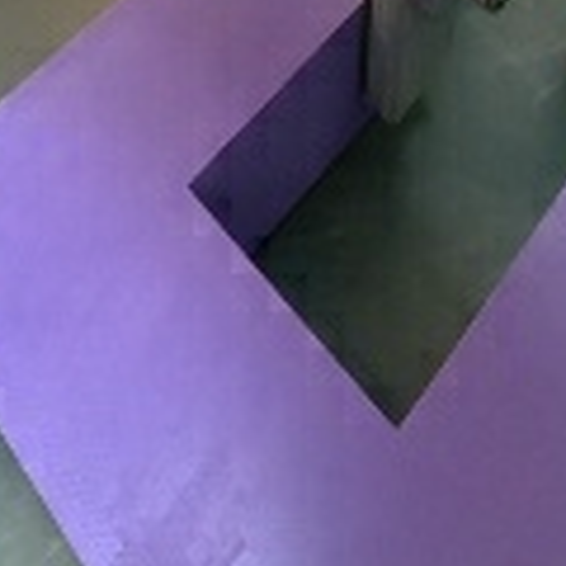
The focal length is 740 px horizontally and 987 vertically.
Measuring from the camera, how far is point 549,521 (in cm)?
10.2

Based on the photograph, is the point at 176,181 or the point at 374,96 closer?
the point at 176,181

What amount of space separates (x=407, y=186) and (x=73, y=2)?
0.080 metres

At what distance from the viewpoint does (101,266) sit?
11.7cm

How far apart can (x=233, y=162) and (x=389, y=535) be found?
5.5 cm

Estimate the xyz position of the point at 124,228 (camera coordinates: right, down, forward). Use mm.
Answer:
(-25, -7, 119)

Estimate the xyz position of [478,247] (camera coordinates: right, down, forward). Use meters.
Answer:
(0.038, -0.005, 0.142)

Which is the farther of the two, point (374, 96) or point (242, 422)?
point (374, 96)

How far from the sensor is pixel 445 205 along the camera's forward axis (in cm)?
14.5

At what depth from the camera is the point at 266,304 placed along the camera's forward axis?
11.4 centimetres

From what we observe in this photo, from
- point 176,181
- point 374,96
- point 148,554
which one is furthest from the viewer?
point 374,96

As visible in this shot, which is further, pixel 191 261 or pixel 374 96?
pixel 374 96

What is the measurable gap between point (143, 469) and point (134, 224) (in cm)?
3.0

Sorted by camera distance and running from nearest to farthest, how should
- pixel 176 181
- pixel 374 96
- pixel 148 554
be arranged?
pixel 148 554 < pixel 176 181 < pixel 374 96

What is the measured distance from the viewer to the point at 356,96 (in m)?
0.150

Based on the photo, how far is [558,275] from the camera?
0.115 meters

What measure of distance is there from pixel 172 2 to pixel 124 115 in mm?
22

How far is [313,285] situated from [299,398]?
3.2 cm

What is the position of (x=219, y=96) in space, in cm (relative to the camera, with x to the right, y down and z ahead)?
(-1.1, -2.5, 12.8)

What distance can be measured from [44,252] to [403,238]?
0.066 m

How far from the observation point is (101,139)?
126mm

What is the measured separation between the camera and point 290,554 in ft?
0.329

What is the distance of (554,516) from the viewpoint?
10.2cm
